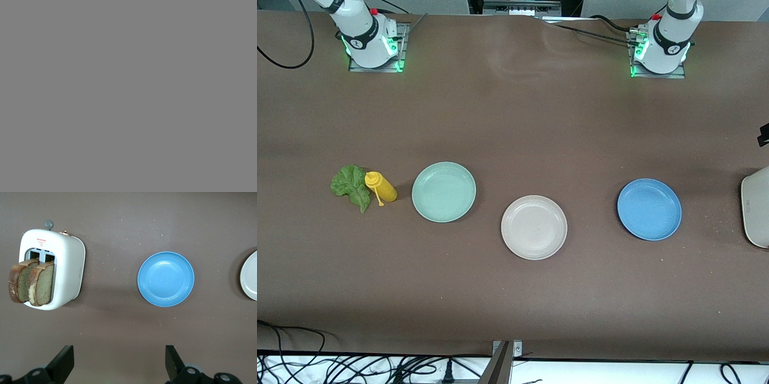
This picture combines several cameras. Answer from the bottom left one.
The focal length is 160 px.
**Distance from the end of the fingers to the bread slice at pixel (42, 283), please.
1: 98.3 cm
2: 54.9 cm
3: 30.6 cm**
3: 30.6 cm

